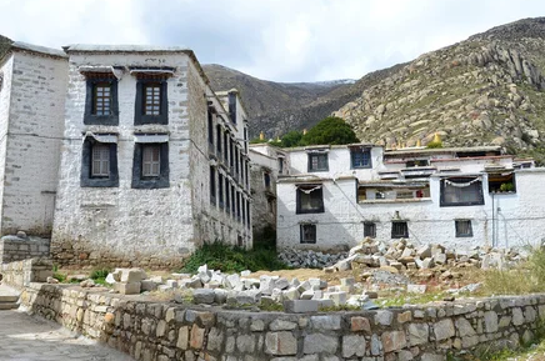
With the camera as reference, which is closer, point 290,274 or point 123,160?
point 290,274

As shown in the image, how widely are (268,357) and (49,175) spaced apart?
21.0 meters

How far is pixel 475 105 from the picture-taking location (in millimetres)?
57937

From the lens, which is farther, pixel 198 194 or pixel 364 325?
pixel 198 194

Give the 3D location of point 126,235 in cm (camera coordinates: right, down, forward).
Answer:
(-621, 236, 2198)

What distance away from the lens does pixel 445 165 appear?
137 feet

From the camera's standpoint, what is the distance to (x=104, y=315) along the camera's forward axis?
8.93 m

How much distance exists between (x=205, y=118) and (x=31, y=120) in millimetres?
7896

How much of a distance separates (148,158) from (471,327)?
18445 mm

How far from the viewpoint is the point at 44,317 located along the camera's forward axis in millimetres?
12574

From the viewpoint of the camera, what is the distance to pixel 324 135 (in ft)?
174

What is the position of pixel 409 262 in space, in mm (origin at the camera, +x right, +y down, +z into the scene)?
(6244, 3762, 22824)

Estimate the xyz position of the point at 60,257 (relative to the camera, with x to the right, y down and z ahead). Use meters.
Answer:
(-8.86, 3.26, 21.61)

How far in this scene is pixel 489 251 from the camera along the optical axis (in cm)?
2699

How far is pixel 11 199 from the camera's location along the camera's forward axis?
22.5 meters

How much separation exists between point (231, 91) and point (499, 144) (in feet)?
97.4

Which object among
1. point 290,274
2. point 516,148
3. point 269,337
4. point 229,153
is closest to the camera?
point 269,337

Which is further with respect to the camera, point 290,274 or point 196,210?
point 196,210

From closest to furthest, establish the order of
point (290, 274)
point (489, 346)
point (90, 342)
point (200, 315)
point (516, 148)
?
point (200, 315) → point (489, 346) → point (90, 342) → point (290, 274) → point (516, 148)

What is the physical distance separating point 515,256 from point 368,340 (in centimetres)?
2126

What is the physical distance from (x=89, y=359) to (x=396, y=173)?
1413 inches

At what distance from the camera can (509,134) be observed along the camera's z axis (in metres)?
53.7

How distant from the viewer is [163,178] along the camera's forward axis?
73.8 ft
